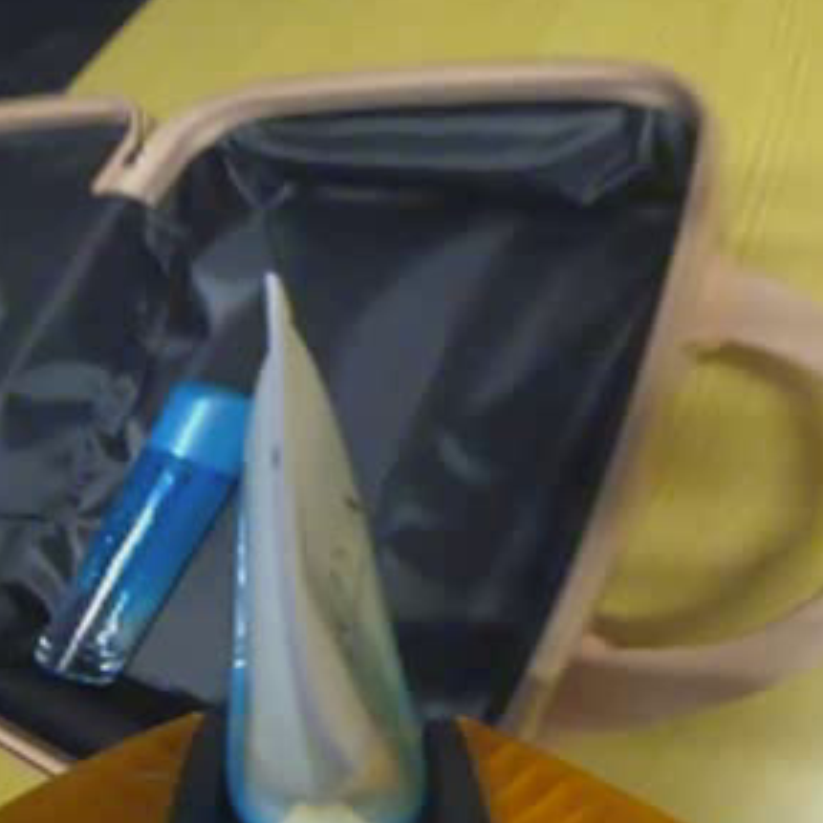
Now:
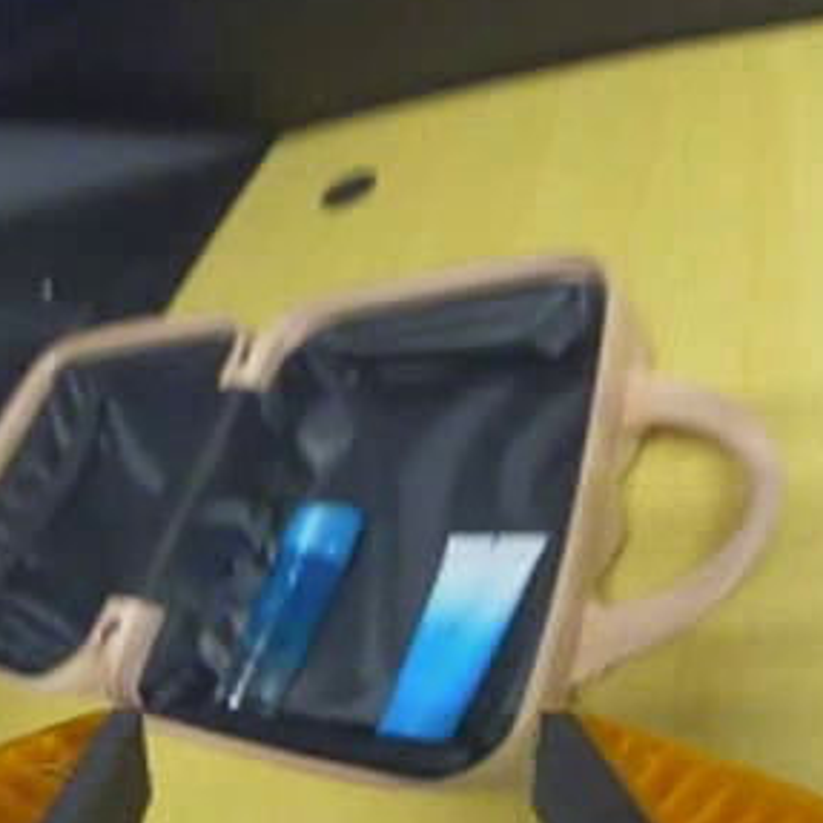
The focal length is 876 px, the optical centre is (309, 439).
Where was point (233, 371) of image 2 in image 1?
[117, 170]
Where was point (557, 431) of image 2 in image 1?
[572, 314]
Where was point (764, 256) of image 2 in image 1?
out of view
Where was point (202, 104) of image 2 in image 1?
out of view
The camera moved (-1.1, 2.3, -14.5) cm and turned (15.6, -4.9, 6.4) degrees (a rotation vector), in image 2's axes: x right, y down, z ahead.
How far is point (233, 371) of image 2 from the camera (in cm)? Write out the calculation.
In image 1: (117, 170)
Lens distortion: too large to triangulate
Estimated depth ≈ 46.4 cm
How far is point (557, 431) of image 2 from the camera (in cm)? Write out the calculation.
In image 1: (572, 314)
Lens distortion: too large to triangulate
Estimated depth ≈ 40.3 cm
